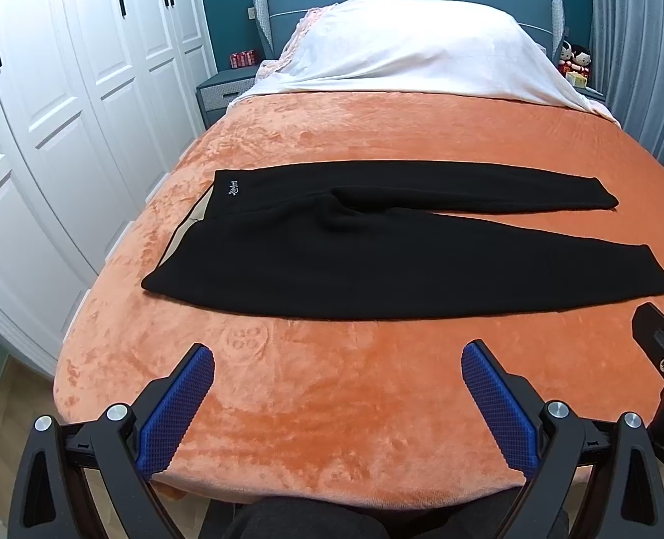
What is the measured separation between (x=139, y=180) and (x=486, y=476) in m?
1.597

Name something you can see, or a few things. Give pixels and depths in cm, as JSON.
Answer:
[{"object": "black pants", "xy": [387, 254], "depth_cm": 42.5}, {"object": "orange blanket", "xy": [387, 124], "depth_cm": 76.6}]

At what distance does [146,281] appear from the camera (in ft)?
1.386

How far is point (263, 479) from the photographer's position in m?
0.252

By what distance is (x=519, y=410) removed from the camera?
6.9cm

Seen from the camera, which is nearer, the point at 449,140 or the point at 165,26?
the point at 449,140

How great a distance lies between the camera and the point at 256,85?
117.7cm

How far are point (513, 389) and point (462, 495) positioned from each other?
0.803 ft

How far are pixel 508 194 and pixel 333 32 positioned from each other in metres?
1.080

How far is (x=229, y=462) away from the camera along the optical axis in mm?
262

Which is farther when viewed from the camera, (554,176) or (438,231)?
(554,176)

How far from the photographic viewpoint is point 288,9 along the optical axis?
130.6cm

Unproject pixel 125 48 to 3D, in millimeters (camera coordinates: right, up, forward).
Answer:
(-963, 1004, 903)

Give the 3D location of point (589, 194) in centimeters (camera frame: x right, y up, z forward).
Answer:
(57.3, 16.4, 49.7)

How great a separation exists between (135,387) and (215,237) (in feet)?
0.845

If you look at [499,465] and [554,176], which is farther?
[554,176]

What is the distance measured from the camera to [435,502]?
0.225m

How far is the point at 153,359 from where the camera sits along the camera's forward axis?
0.344 metres
